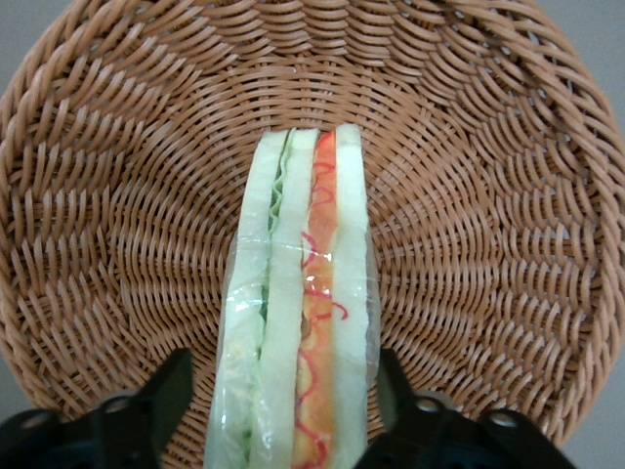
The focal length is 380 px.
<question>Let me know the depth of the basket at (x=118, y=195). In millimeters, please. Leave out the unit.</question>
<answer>207</answer>
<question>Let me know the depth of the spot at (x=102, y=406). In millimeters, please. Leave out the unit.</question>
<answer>108</answer>
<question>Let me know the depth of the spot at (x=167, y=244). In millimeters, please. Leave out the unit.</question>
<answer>209</answer>
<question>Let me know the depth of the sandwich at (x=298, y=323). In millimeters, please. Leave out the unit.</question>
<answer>125</answer>
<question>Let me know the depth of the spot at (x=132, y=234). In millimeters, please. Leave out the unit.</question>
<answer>210</answer>
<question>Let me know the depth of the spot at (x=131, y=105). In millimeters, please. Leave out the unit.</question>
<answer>181</answer>
